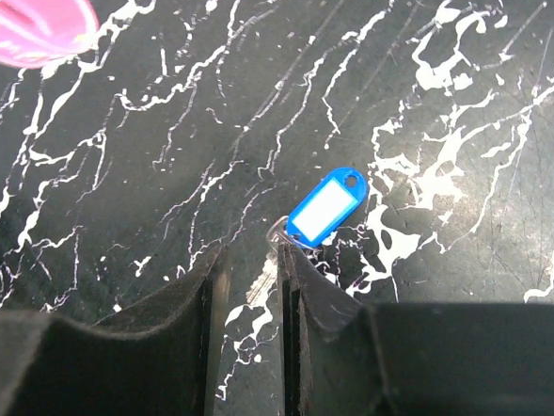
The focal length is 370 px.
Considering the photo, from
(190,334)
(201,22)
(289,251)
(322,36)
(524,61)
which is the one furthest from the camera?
(201,22)

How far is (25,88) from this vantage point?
0.270 metres

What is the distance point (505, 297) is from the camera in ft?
0.539

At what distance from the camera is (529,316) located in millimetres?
34

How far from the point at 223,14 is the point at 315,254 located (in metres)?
0.150

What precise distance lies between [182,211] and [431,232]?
0.138 m

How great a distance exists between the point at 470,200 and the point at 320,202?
70mm

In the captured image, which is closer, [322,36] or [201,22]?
[322,36]

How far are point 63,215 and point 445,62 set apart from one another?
25.2 centimetres

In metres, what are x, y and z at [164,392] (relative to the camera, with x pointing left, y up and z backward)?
(0.018, -0.030, -0.060)

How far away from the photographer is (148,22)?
235mm

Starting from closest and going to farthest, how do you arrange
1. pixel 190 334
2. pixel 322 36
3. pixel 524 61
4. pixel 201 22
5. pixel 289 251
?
pixel 190 334 < pixel 289 251 < pixel 524 61 < pixel 322 36 < pixel 201 22

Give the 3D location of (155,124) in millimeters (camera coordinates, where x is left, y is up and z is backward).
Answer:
(76, 52, -230)

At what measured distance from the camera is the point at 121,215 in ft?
0.773

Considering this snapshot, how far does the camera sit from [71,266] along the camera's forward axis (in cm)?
24.8

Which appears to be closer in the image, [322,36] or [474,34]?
[474,34]

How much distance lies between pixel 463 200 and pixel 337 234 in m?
0.061

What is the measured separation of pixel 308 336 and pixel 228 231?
0.149 m

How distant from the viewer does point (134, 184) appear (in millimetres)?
233

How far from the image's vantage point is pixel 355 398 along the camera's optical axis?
4.7cm

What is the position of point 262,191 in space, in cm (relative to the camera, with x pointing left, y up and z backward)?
(0.8, 0.9, -20.4)

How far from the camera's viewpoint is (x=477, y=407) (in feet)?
0.096
